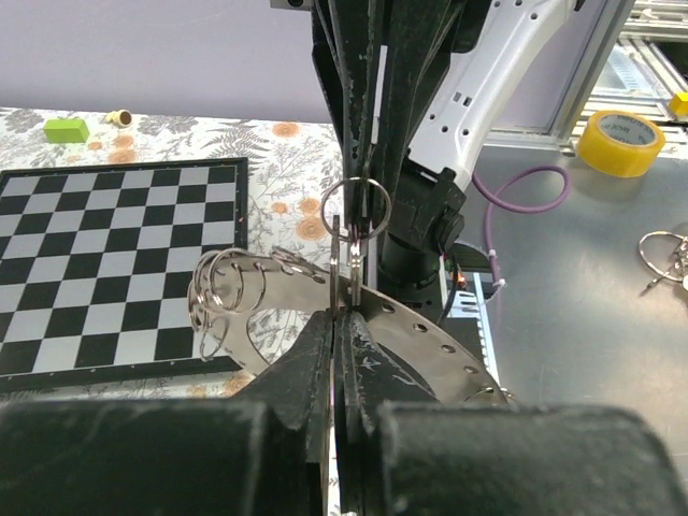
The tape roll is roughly 0.103 meters across.
